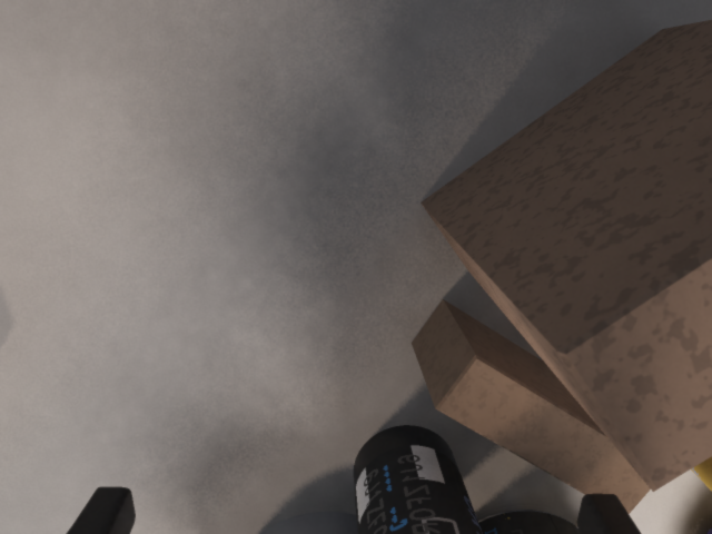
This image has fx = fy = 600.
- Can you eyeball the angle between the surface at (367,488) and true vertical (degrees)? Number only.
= 0
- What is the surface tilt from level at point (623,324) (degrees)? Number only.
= 1
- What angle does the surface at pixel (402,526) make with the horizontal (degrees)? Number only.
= 90
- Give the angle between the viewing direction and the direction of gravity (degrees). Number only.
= 16
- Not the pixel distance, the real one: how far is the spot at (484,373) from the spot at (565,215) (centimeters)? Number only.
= 6.7
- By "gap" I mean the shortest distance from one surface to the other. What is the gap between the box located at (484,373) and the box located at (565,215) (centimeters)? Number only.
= 1.4
